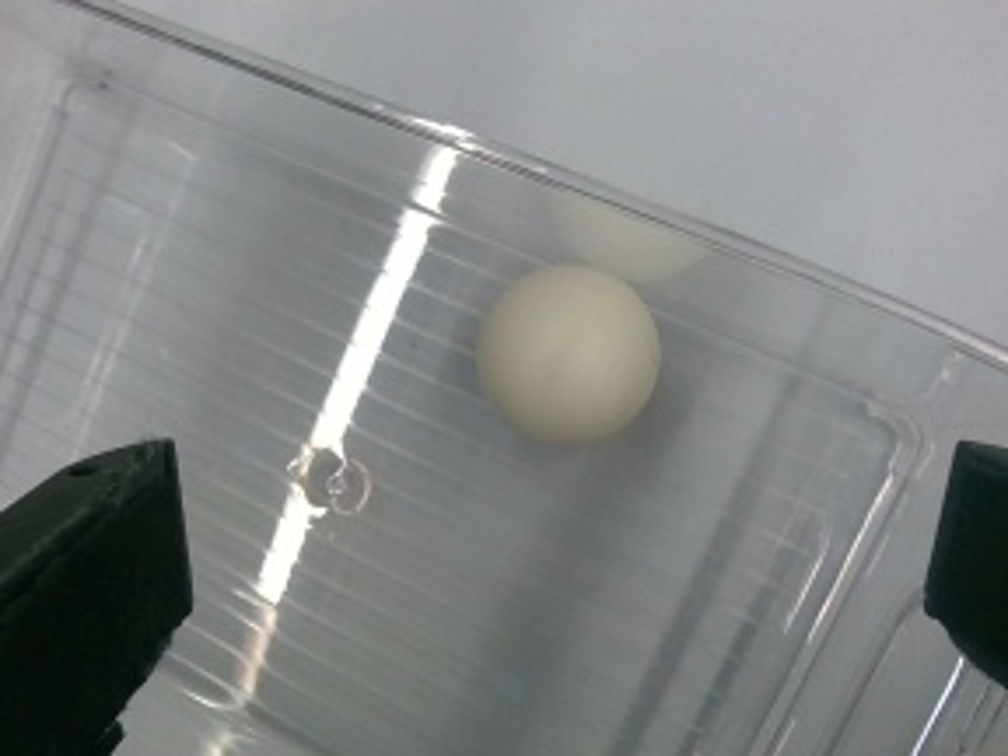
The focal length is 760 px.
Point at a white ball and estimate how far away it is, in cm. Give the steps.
Location: (568, 337)
Opposite edges: (505, 292), (631, 418)
Span in the image = sqrt((631 - 505)^2 + (418 - 292)^2) = 178 px
Physical span ≈ 4.1 cm
Depth = focal length * physical span / span in the image = 760 * 4.1 / 178 = 17.5 cm
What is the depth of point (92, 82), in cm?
22.9
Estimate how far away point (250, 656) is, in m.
0.227
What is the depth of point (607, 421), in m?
0.173
